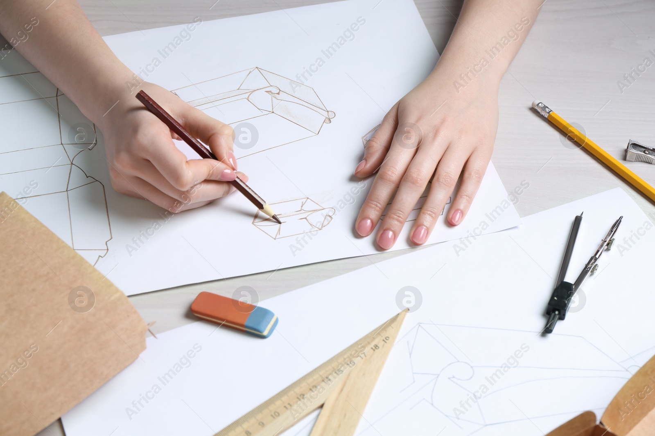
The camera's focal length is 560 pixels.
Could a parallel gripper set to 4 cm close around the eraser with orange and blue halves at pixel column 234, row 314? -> Yes
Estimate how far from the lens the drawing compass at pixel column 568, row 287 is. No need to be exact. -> Depth: 40 cm.
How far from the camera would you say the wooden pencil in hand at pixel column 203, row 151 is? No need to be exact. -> It's about 43 cm away.
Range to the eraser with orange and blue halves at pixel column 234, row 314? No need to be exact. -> Its depth is about 39 cm.
